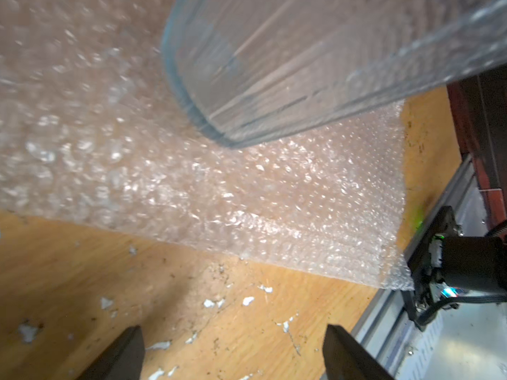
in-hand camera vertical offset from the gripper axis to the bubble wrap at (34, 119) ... 73mm up
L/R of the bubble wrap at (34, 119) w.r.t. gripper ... left
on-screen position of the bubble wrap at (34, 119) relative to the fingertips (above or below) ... above
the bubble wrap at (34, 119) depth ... 94mm
